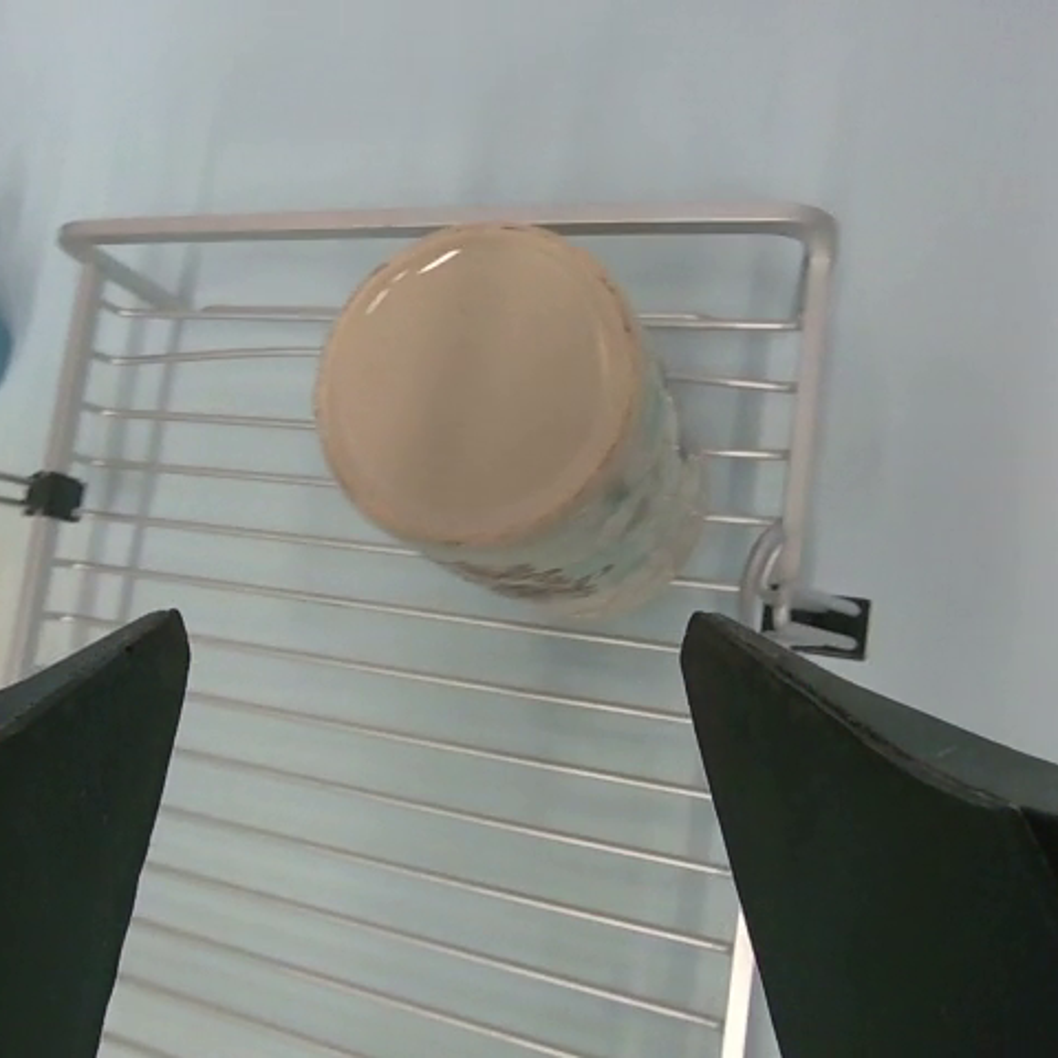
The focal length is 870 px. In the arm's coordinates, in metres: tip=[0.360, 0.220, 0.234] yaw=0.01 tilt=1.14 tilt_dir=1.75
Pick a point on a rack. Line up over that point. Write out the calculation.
Rack: at (437, 838)
Spot straight below the gripper: (622, 684)
Gap right in the image ≈ -0.080 m
Gap up in the image ≈ -0.062 m
Image right, in the arm's axes = (cos(yaw), sin(yaw)) = (cos(0.01), sin(0.01)) = (1.000, 0.010)
Image up, in the arm's axes = (-sin(yaw), cos(yaw)) = (-0.010, 1.000)
Move = gap right × image right + gap up × image up = -0.080 × (1.000, 0.010) + (-0.062) × (-0.010, 1.000) = (-0.079, -0.063) m
Target = tip + move = (0.360, 0.220) + (-0.079, -0.063) = (0.281, 0.157) m
Length of the move = √((-0.079)² + (-0.063)²) = 0.101 m
Lined up to begin with (within 0.02 m)? 0.101 ≥ 0.02, so no
